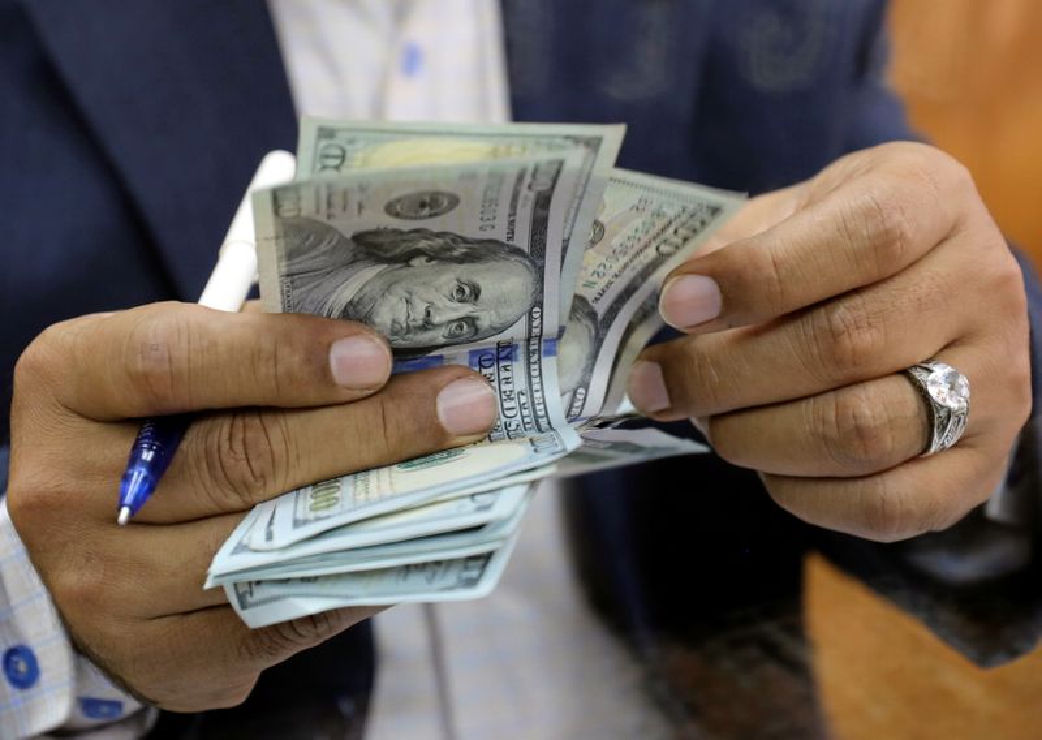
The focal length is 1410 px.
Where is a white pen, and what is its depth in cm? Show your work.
Location: (212, 297)
Edge pixels: (121, 524), (283, 151)
Span in pixels = √((283 - 121)² + (524 - 151)²) = 407 px
True span ≈ 9.1 cm
Distance = focal length × true span / span in pixels = 1410 × 9.1 / 407 = 31.5 cm
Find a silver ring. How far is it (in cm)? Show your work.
Location: (942, 403)
Edge pixels: (934, 361), (948, 447)
Span in pixels = √((948 - 934)² + (447 - 361)²) = 87 px
True span ≈ 2.0 cm
Distance = focal length × true span / span in pixels = 1410 × 2.0 / 87 = 32.4 cm
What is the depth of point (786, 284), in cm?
31.6
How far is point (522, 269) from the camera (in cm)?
31.5
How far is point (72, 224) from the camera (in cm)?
43.3
